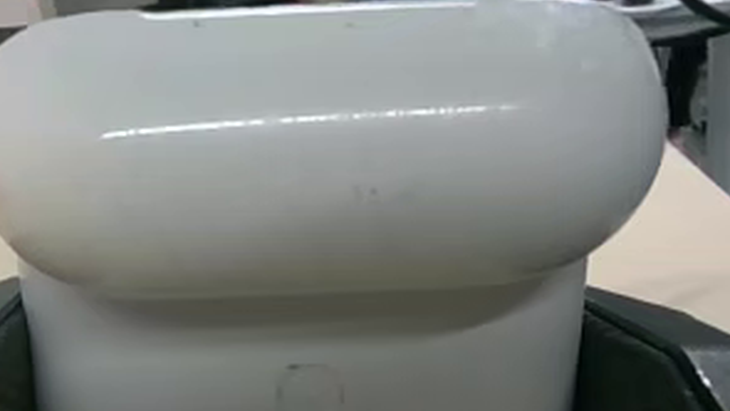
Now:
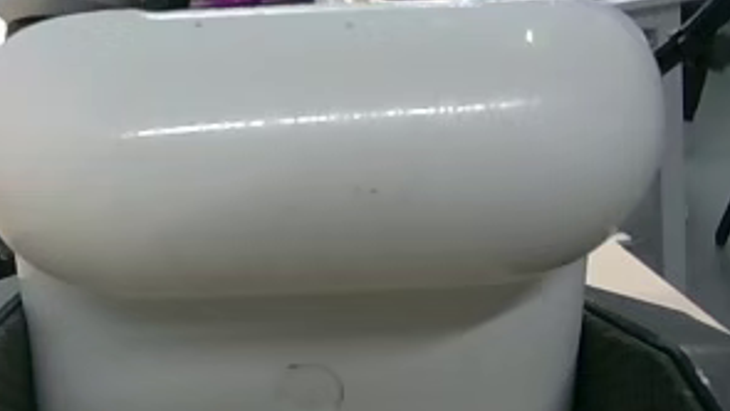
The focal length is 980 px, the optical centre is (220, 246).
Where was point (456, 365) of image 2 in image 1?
moved
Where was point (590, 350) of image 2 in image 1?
on the gripper
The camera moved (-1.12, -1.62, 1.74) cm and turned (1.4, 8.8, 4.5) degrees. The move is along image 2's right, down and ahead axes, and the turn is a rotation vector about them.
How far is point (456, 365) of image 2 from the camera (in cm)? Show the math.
In image 1: it moved, so can't triangulate
Estimated depth: about 8.3 cm
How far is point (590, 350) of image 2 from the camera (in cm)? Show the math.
In image 1: it moves with the camera, so can't triangulate
Estimated depth: about 9.1 cm
